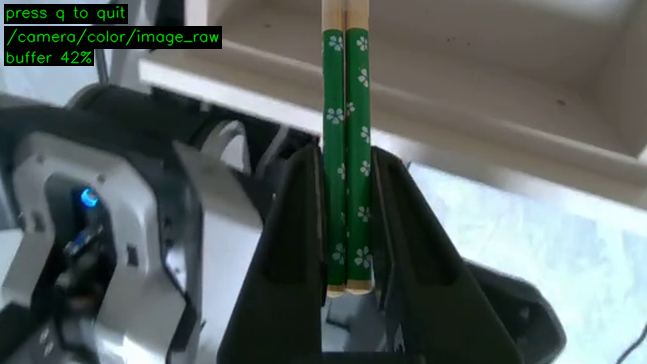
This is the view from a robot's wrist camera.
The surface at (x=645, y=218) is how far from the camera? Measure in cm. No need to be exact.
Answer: Roughly 26 cm
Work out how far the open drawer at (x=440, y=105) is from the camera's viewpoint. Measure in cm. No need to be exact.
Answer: Roughly 28 cm
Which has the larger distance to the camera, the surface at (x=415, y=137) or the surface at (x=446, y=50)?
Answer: The surface at (x=446, y=50)
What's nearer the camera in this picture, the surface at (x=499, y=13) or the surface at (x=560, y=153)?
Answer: The surface at (x=560, y=153)
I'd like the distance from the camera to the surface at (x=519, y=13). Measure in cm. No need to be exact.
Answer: Roughly 36 cm
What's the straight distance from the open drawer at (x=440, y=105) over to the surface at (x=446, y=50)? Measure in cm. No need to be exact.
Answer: Roughly 13 cm
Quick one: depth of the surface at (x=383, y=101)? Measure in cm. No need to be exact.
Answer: Roughly 29 cm
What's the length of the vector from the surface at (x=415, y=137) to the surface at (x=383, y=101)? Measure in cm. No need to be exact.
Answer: Roughly 4 cm
